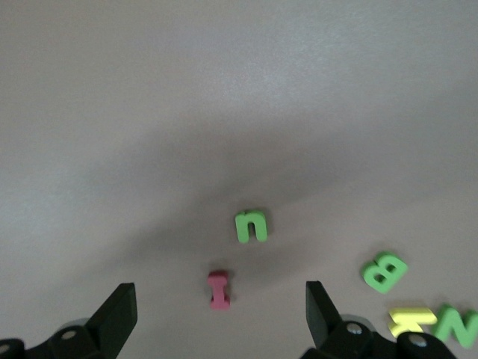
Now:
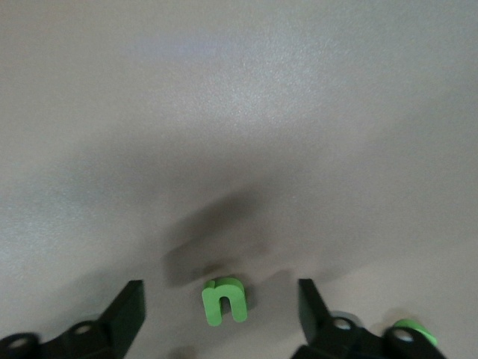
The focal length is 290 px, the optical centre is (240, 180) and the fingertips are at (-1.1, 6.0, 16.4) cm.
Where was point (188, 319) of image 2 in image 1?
[225, 238]
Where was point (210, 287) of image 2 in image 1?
[241, 214]
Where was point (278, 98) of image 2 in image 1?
[297, 79]
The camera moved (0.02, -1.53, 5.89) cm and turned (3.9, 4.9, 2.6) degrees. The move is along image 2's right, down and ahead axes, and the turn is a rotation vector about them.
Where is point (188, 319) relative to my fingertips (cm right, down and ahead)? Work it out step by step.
Same point in image 1: (225, 238)
Lens distortion: small
Without the rotation = (225, 238) rotated by (-3.9, -4.9, -2.6) degrees = (203, 261)
Shift in y = 261 - 319 = -58 px
Pixels from centre = 261 - 180 = 81 px
Depth = (focal length * move down - pixels from centre * move ahead) / shift = (290 * (-1.53) - 81 * 5.89) / (-58) = (-443.7 - 477.09) / (-58) = -920.79 / (-58) = 15.9 cm
Right of the camera = (x - centre x) * depth / focal length = (188 - 240) * 15.9 / 290 = -2.9 cm
Down from the camera = (y - centre y) * depth / focal length = (319 - 180) * 15.9 / 290 = 7.6 cm
From the fingertips = (right, down, depth) - fingertips = (-2.9, 7.6, 15.9) - (-1.1, 6.0, 16.4) = (-1.8, 1.6, -0.5) cm
Would closing now pinch that exact spot? maybe
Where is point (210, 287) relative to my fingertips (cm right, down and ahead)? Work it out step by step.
Same point in image 1: (241, 214)
Lens distortion: small
Without the rotation = (241, 214) rotated by (-3.9, -4.9, -2.6) degrees = (218, 235)
Shift in y = 235 - 287 = -52 px
Pixels from centre = 235 - 180 = 55 px
Depth = (focal length * move down - pixels from centre * move ahead) / shift = (290 * (-1.53) - 55 * 5.89) / (-52) = (-443.7 - 323.95) / (-52) = -767.65 / (-52) = 14.8 cm
Right of the camera = (x - centre x) * depth / focal length = (210 - 240) * 14.8 / 290 = -1.5 cm
Down from the camera = (y - centre y) * depth / focal length = (287 - 180) * 14.8 / 290 = 5.5 cm
From the fingertips = (right, down, depth) - fingertips = (-1.5, 5.5, 14.8) - (-1.1, 6.0, 16.4) = (-0.4, -0.5, -1.6) cm
Would closing now pinch that exact spot? yes
